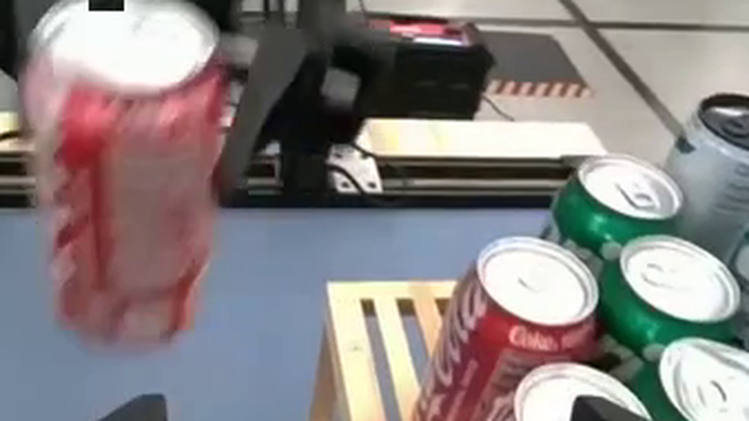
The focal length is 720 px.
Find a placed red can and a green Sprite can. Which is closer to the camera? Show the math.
Placed red can: pixel (519, 322), depth ≈ 30.9 cm
Green Sprite can: pixel (619, 200), depth ≈ 37.1 cm
Comparison: 30.9 < 37.1
Answer: placed red can
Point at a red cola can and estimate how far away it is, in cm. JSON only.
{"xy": [127, 74], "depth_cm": 21.1}
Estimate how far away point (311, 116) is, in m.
0.293
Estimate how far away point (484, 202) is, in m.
0.829
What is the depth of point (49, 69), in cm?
21.1
